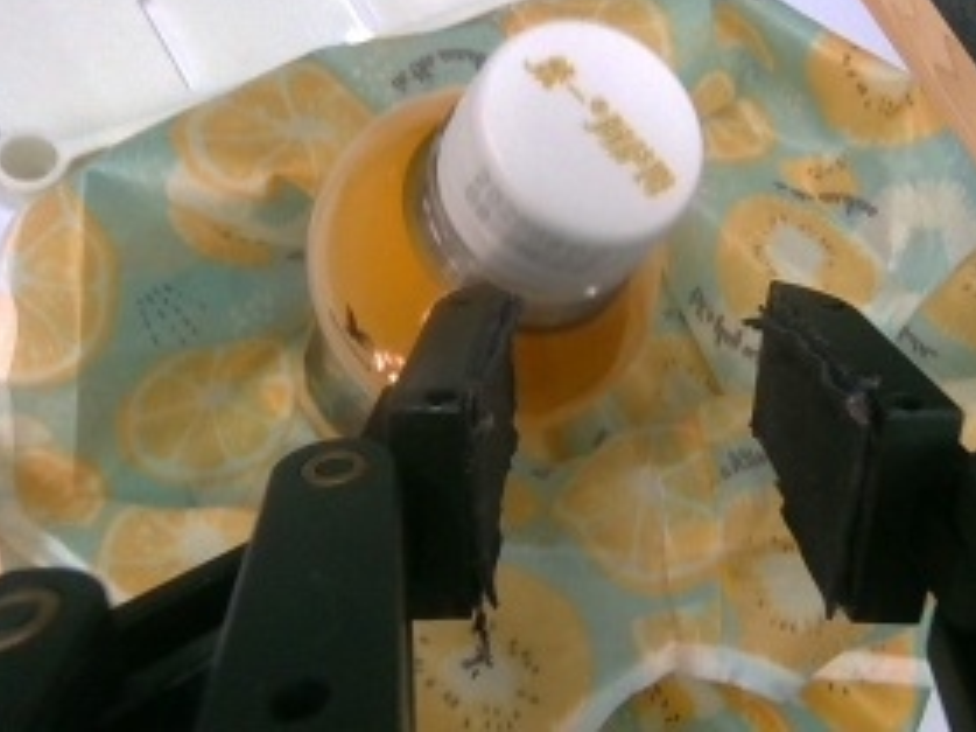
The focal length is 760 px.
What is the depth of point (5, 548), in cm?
16.6
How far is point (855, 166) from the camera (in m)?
0.23
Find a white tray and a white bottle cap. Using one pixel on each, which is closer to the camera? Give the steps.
White tray: pixel (40, 15), depth ≈ 22.9 cm
White bottle cap: pixel (571, 145), depth ≈ 8.3 cm
Compare the depths: 8.3 < 22.9
Answer: white bottle cap
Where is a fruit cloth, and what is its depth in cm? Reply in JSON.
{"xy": [92, 418], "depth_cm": 18.1}
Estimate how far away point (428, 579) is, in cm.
7.5
